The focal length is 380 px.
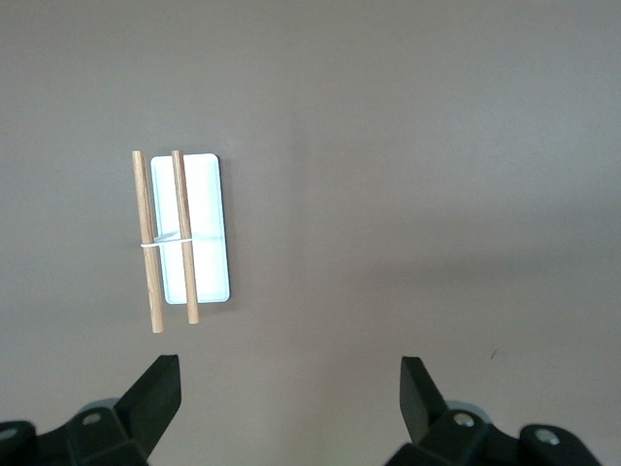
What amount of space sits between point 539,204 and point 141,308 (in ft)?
2.258

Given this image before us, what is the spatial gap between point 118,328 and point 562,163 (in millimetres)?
790

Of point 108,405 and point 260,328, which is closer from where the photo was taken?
point 108,405

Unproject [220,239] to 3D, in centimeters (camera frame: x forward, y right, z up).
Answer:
(61.3, -15.1, -0.3)

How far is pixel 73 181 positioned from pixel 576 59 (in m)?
0.831

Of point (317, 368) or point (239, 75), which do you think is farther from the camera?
point (317, 368)

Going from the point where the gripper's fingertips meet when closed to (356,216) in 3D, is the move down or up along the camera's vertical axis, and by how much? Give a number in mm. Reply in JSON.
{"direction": "up", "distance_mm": 97}

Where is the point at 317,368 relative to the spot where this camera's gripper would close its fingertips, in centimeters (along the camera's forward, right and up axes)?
(48.5, 1.8, -16.5)

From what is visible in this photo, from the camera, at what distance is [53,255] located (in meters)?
0.621

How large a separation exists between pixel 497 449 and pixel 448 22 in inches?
25.31

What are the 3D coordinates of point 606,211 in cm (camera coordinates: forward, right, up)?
(62.1, 48.9, 4.4)

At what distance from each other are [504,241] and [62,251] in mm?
737

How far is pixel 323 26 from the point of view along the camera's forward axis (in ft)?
1.907

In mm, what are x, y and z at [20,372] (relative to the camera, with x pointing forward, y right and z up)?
(645, -506, -233)

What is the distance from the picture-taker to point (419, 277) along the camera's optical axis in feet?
2.072

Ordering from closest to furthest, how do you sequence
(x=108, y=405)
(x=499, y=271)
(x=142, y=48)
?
(x=108, y=405) → (x=142, y=48) → (x=499, y=271)

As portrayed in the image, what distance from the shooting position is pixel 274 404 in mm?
657

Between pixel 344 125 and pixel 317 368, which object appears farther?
pixel 317 368

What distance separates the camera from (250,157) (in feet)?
1.984

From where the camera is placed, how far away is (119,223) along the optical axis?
616mm

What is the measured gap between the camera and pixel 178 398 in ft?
0.505

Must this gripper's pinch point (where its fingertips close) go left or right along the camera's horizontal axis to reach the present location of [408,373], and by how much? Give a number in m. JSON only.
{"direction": "right", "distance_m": 0.045}

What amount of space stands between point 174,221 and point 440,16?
0.529 meters

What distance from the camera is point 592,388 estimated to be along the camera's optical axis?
0.659 m

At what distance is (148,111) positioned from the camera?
59.4 centimetres

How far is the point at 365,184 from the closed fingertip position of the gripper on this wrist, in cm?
48.1

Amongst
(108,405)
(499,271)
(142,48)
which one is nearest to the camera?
(108,405)
